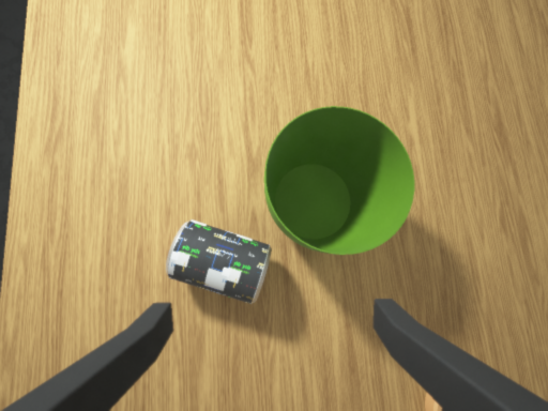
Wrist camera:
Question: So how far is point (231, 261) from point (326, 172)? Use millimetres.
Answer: 194 mm.

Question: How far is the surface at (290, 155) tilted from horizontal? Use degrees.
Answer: 77°.

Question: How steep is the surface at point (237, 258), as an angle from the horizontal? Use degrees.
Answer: 16°.

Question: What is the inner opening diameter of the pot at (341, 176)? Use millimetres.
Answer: 148 mm.

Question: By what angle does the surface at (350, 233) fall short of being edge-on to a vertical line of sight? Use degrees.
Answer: 14°.

